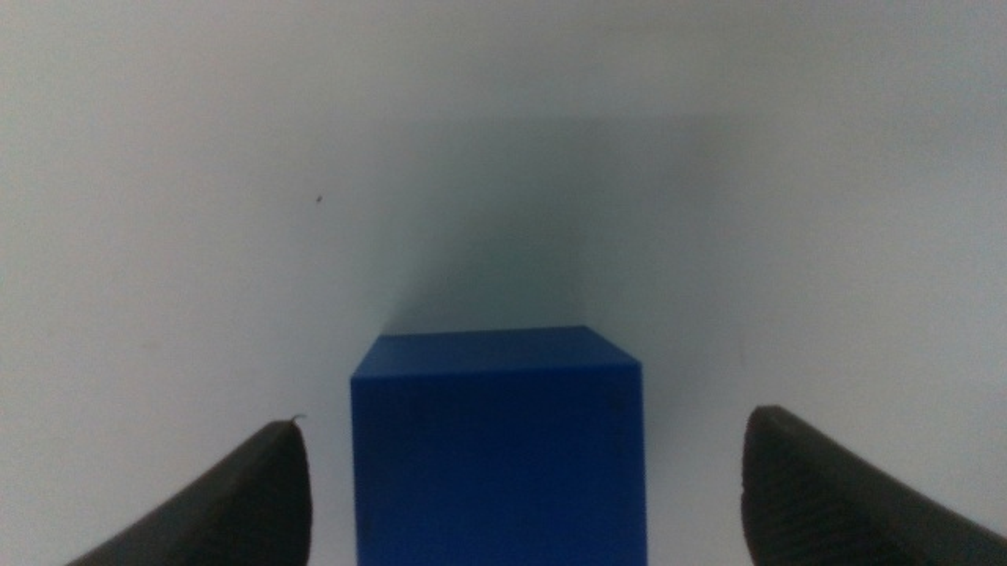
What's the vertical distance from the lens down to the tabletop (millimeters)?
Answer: The lens's height over the tabletop is 169 millimetres.
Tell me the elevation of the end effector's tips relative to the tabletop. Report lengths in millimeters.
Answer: The tool tip's height over the tabletop is 53 millimetres.
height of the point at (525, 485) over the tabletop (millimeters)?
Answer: Measured up from the tabletop, the point at (525, 485) is at 47 millimetres.
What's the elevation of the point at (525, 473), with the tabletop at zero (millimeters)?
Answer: Measured up from the tabletop, the point at (525, 473) is at 47 millimetres.
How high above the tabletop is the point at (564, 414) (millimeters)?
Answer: Relative to the tabletop, the height of the point at (564, 414) is 47 millimetres.
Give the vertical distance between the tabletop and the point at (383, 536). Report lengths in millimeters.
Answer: Relative to the tabletop, the height of the point at (383, 536) is 48 millimetres.
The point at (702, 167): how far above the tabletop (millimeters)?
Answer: Measured up from the tabletop, the point at (702, 167) is at 0 millimetres.
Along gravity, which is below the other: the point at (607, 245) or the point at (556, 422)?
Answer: Of the point at (607, 245) and the point at (556, 422), the point at (607, 245) is lower.
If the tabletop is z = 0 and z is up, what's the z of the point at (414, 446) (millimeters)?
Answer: The point at (414, 446) is 48 millimetres above the tabletop.
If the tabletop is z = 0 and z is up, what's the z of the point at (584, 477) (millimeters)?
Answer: Relative to the tabletop, the height of the point at (584, 477) is 47 millimetres.
